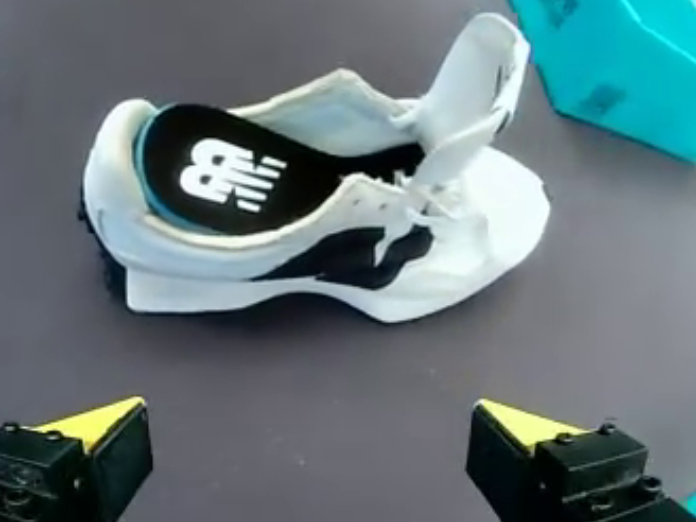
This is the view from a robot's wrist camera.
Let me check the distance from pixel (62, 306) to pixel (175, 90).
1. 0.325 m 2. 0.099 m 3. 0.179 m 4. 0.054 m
3
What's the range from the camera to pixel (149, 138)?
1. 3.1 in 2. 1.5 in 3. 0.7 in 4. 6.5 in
4
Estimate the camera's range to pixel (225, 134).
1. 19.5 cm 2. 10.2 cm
1
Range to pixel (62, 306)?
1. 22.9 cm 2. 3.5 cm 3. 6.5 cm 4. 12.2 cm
1
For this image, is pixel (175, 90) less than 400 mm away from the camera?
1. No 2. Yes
2
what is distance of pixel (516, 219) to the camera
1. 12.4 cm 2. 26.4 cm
2
